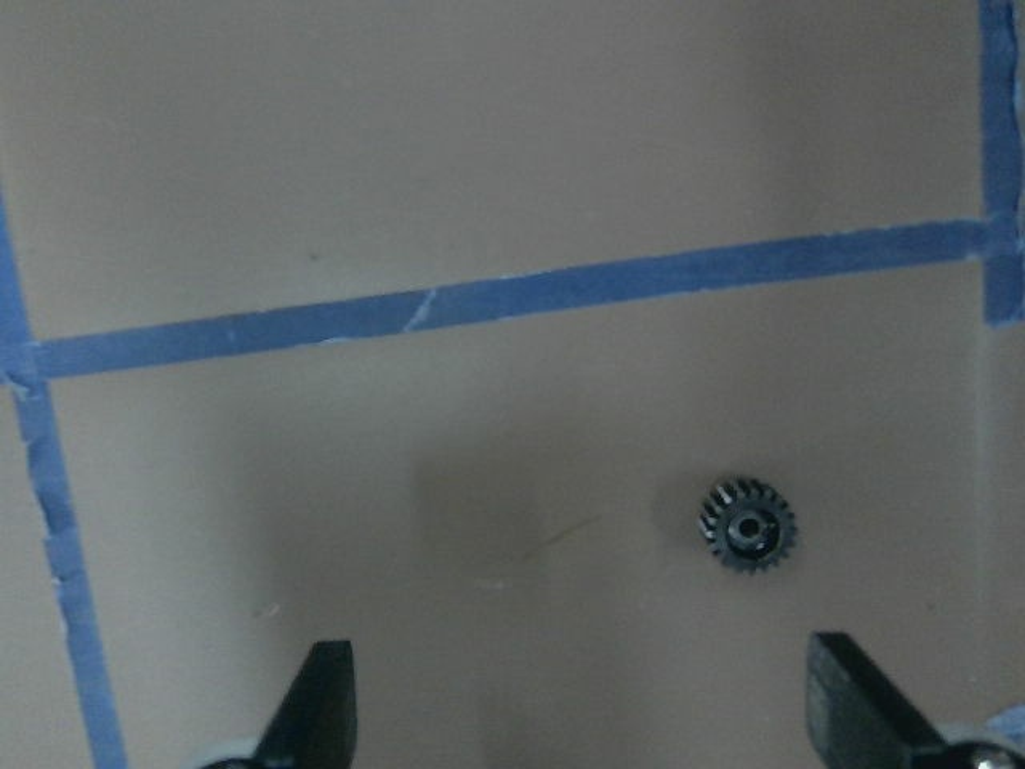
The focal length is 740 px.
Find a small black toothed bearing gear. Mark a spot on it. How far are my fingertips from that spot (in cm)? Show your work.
Where the fingertips would meet: pixel (574, 653), depth ~ 16.0 cm
Small black toothed bearing gear: pixel (745, 521), depth ~ 18.4 cm
Forward = object depth - fingertip depth = 18.4 - 16.0 = 2.4 cm
Right of the fingertips ~ 4.4 cm
Down from the fingertips ~ -2.4 cm
Straight-line distance = sqrt(forward**2 + right**2 + down**2) = sqrt(2.4**2 + 4.4**2 + (-2.4)**2) = 5.6 cm
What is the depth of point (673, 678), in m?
0.196
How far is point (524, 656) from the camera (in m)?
0.196
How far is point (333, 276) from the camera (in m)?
0.182
